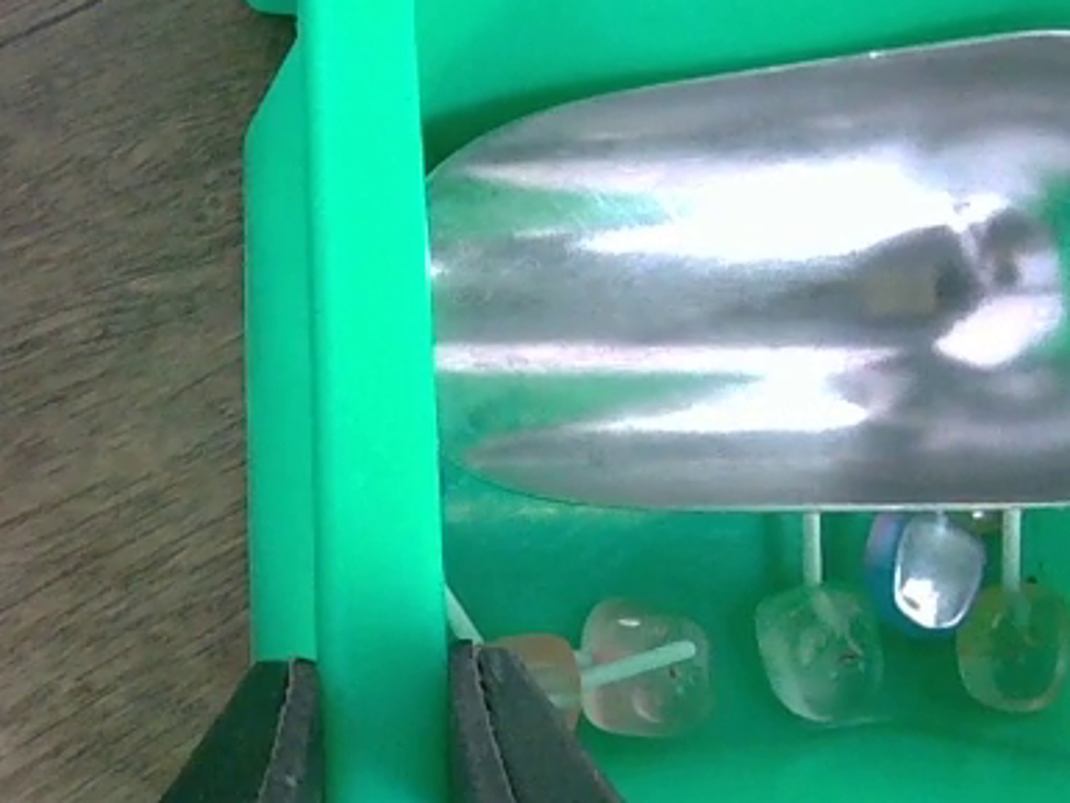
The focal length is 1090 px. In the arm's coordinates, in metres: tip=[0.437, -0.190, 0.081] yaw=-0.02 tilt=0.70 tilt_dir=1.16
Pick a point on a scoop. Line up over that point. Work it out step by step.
Scoop: at (929, 273)
Spot straight below the gripper: (387, 719)
Gap right in the picture ≈ 0.080 m
Gap up in the picture ≈ 0.050 m
Picture right, in the arm's axes = (cos(yaw), sin(yaw)) = (cos(-0.02), sin(-0.02)) = (1.000, -0.020)
Picture up, in the arm's axes = (-sin(yaw), cos(yaw)) = (0.020, 1.000)
Move = gap right * picture right + gap up * picture up = 0.080 * (1.000, -0.020) + 0.050 * (0.020, 1.000) = (0.081, 0.048) m
Target = tip + move = (0.437, -0.190) + (0.081, 0.048) = (0.518, -0.142) m
Distance to move = sqrt(0.081^2 + 0.048^2) = 0.094 m
Already lined up (within 0.02 m)? 0.094 >= 0.02, so no
